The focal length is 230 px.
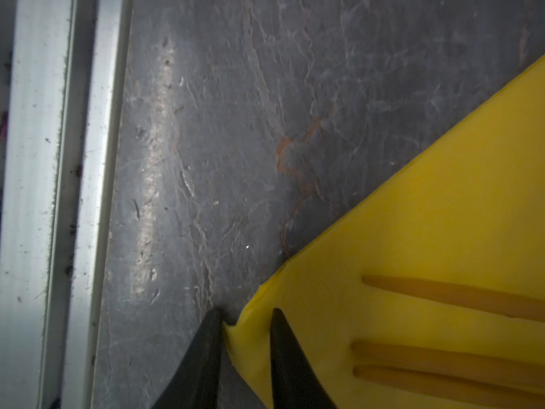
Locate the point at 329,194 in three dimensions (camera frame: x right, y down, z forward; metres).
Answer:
(0.023, -0.004, 0.101)

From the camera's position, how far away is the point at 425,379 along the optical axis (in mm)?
113

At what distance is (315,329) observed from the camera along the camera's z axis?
4.04 inches

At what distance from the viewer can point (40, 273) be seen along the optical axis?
8.3 cm

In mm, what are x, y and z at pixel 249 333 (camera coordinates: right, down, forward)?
(-10, 51, 98)

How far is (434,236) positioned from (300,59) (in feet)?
0.295

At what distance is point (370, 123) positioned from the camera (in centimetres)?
10.1

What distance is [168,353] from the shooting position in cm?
9.6

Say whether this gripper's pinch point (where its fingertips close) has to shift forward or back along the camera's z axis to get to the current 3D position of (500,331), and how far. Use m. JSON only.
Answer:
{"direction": "forward", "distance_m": 0.023}

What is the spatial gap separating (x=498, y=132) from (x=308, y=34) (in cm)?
8.9

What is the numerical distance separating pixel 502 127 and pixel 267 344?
13.1cm

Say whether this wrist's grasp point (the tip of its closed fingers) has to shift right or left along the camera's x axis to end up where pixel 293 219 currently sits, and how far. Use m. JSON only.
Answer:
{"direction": "right", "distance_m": 0.021}

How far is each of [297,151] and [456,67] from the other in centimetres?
7.5

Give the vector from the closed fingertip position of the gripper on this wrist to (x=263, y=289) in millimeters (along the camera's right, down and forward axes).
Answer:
(8, -13, 4)

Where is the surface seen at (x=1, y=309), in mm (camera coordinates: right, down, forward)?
(-111, 41, 82)

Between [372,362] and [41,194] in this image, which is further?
[372,362]

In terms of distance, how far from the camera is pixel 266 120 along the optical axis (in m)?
0.092

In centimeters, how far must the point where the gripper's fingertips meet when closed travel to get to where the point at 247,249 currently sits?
2.9

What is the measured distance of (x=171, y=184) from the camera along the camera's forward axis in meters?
0.088

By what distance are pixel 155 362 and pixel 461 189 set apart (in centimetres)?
14.9

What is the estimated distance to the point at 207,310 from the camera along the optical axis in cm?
9.7

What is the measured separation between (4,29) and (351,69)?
13.4 centimetres

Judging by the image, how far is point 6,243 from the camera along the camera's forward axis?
0.260 feet

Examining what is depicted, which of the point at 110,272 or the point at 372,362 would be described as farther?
the point at 372,362
